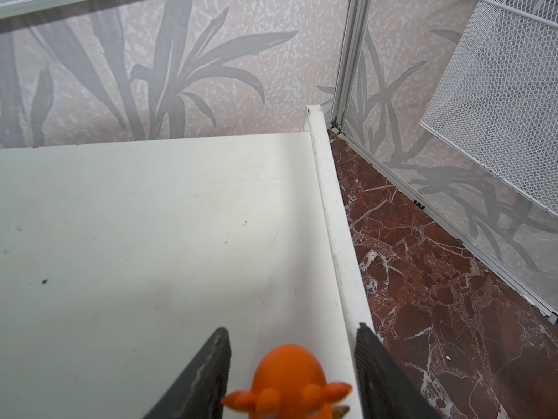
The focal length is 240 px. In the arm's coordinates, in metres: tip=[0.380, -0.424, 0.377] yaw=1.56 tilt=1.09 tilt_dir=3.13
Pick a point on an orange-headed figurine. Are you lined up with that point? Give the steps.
Orange-headed figurine: at (290, 393)
Going straight down, the gripper lands at: (291, 342)
Offset right in the picture ≈ 0.000 m
Offset up in the picture ≈ -0.015 m
Picture right, in the arm's axes = (cos(yaw), sin(yaw)) = (cos(1.56), sin(1.56)) = (0.011, 1.000)
Picture up, in the arm's axes = (-sin(yaw), cos(yaw)) = (-1.000, 0.011)
Move = offset right × picture right + offset up × picture up = 0.000 × (0.011, 1.000) + (-0.015) × (-1.000, 0.011) = (0.015, 0.000) m
Target = tip + move = (0.380, -0.424) + (0.015, 0.000) = (0.395, -0.424) m
Distance to move = √(0.015² + 0.000²) = 0.015 m
Lined up (within 0.02 m)? 0.015 < 0.02, so yes
